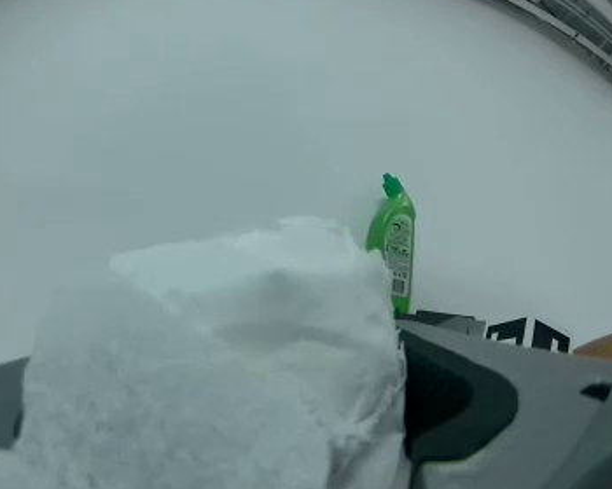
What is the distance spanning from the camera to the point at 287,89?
0.51 m

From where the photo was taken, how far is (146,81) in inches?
18.45

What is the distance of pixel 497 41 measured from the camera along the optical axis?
0.72m

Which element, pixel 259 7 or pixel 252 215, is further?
pixel 259 7

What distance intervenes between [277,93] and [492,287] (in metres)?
0.60

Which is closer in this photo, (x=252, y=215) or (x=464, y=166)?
(x=252, y=215)

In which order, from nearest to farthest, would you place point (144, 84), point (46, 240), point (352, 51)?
point (46, 240)
point (144, 84)
point (352, 51)

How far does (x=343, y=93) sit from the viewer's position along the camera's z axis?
53.1cm

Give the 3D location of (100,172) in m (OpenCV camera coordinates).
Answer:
(-0.403, -0.131, 0.412)

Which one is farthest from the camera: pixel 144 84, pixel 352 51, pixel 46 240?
pixel 352 51

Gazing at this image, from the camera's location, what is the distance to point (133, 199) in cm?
41.4

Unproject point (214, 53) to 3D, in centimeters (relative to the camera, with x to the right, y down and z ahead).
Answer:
(-21.9, -46.7, 51.2)

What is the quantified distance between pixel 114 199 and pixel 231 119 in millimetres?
281

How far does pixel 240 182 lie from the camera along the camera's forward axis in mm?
451

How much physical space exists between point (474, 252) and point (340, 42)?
60.7cm

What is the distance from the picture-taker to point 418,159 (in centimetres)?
51.8

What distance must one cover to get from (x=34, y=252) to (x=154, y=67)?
0.50 meters

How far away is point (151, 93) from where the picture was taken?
18.24 inches

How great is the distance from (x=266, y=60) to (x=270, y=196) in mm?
363

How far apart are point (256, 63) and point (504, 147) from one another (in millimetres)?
660

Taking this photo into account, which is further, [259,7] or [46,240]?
[259,7]

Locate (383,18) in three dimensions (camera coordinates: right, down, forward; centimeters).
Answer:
(27.2, -70.0, 64.0)

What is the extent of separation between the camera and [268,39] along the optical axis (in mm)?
546
